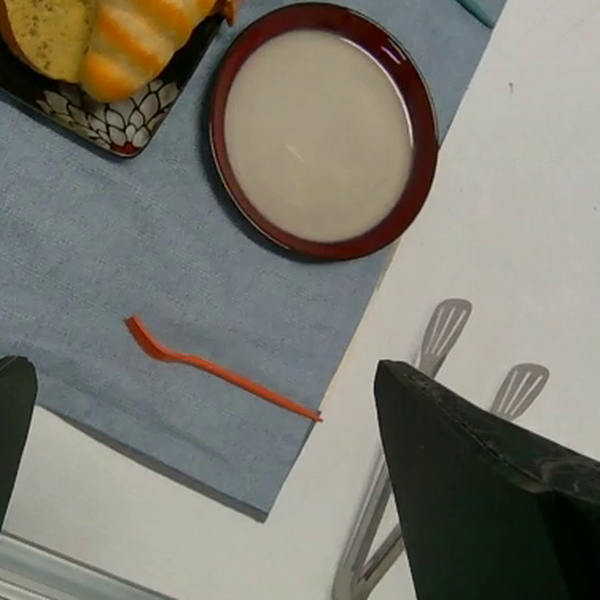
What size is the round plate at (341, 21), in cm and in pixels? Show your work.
Physical size: about 20.2 cm
Edge pixels: (323, 3), (323, 258)
Apparent size = 258 - 3 = 255 px
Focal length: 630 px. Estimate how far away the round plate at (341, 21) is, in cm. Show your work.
Depth = focal length * physical size / apparent size = 630 * 20.2 / 255 = 49.9 cm
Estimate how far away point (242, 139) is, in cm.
47.8
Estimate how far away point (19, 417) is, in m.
0.142
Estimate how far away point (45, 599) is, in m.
0.443
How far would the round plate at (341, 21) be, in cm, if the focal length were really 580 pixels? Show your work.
Depth = focal length * physical size / apparent size = 580 * 20.2 / 255 = 45.9 cm
